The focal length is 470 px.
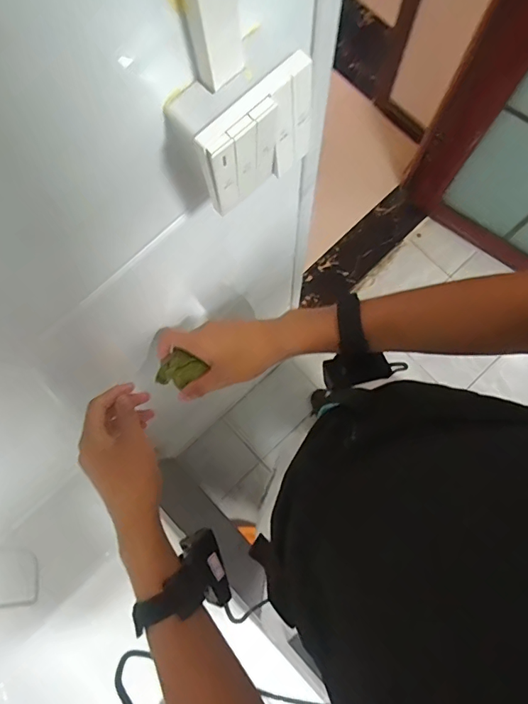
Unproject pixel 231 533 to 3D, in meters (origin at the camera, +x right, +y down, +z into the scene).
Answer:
(-0.082, 0.461, 1.186)

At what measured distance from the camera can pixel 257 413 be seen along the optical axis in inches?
61.66

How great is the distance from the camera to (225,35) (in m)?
0.247

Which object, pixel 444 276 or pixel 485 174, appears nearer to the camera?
pixel 485 174

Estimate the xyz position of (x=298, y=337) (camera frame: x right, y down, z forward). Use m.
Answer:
(0.034, -0.014, 0.458)

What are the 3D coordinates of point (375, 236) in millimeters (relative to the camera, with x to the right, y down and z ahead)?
(410, -423, 1710)

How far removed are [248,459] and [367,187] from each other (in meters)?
1.078

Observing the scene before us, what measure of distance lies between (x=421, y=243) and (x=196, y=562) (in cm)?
155.5

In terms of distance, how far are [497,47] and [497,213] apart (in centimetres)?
47.7

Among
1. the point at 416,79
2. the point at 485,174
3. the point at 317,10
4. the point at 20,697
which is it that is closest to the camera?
the point at 317,10

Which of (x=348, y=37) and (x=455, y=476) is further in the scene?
(x=348, y=37)

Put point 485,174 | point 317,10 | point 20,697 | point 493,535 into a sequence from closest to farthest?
point 317,10 < point 493,535 < point 20,697 < point 485,174

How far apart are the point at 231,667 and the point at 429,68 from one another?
1682mm

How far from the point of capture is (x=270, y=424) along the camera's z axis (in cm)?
156.7

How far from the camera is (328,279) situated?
1672mm

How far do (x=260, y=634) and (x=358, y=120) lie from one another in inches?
66.56

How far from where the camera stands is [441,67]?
1.446m

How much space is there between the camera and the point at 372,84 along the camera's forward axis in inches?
73.18

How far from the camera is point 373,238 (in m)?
1.713

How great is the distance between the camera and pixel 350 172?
1.713 m

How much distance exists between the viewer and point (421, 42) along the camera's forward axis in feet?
4.648

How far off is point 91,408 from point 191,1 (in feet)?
1.201

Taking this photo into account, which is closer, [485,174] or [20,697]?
[20,697]
